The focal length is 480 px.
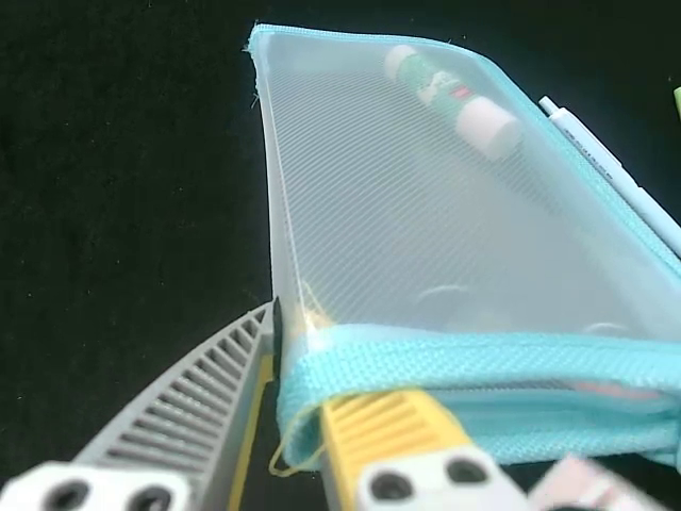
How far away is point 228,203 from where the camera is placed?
0.799 ft

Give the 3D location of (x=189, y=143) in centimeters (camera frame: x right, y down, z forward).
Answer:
(-7.1, -5.4, 24.7)

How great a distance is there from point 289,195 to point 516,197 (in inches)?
4.04

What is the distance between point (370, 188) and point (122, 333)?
0.134m

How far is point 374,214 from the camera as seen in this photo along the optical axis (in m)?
0.195

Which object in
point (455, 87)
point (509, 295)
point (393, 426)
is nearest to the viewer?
point (393, 426)

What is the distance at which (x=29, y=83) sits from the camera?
9.60 inches

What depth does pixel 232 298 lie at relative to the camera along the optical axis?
236mm

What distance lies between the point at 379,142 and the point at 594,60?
0.159 metres

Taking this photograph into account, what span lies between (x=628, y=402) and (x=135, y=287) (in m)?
0.203

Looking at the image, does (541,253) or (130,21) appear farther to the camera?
(130,21)

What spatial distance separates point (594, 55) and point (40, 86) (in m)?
0.304

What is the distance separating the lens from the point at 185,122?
249 millimetres

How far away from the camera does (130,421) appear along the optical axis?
0.087m

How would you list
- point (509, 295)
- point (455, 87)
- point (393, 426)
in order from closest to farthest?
point (393, 426), point (509, 295), point (455, 87)

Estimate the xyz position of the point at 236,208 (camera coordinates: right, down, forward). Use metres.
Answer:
(-0.046, -0.021, 0.244)

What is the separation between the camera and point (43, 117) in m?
0.242

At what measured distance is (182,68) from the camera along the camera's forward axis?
0.832 feet

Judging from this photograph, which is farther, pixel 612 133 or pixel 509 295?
pixel 612 133

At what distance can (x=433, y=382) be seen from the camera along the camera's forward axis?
10.6cm

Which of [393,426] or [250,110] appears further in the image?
[250,110]

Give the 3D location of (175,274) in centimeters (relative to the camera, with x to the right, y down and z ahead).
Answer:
(-7.4, 1.2, 23.5)

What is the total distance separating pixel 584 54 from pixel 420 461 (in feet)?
0.937
